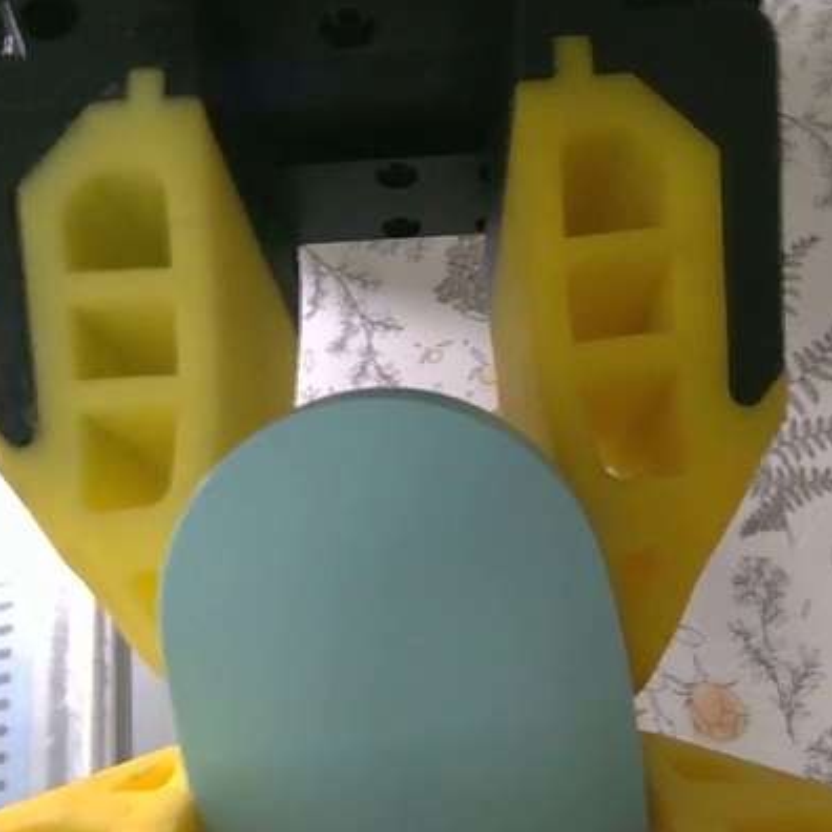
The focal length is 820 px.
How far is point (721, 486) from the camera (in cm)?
8.1
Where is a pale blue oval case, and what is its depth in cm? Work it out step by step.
Pixel: (396, 658)
Edges: (177, 725), (624, 657)
Size in the image = √((624 − 177)² + (725 − 657)²) = 452 px
Real size ≈ 3.9 cm
Depth = focal length × real size / size in the image = 820 × 3.9 / 452 = 7.1 cm
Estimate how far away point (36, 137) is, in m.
0.079
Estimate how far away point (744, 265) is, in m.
0.080
